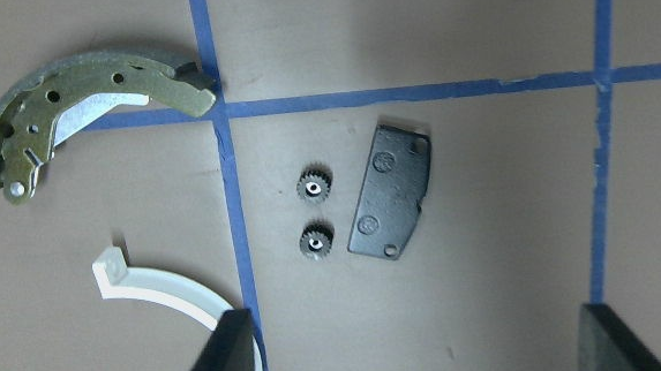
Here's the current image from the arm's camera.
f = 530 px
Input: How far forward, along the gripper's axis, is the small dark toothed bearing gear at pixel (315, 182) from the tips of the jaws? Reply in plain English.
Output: Counting only the direction the gripper points, the small dark toothed bearing gear at pixel (315, 182) is ahead of the jaw tips by 185 millimetres.
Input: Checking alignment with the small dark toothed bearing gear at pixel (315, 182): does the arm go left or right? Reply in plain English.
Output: From the hand's current position, the small dark toothed bearing gear at pixel (315, 182) is to the left.
